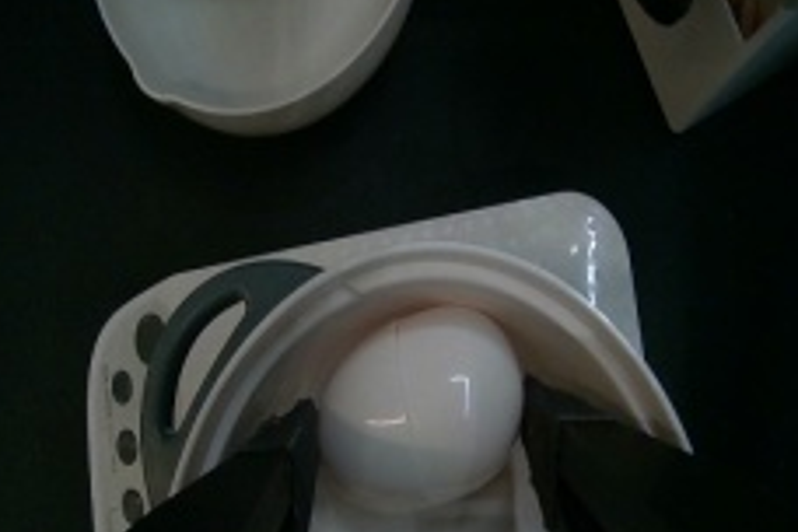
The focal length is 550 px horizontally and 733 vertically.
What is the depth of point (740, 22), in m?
0.152
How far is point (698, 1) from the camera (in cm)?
16.0
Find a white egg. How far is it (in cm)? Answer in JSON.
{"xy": [418, 425], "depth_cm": 12.2}
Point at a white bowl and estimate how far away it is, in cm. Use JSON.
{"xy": [253, 5], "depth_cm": 20.2}
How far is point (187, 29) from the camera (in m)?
0.197
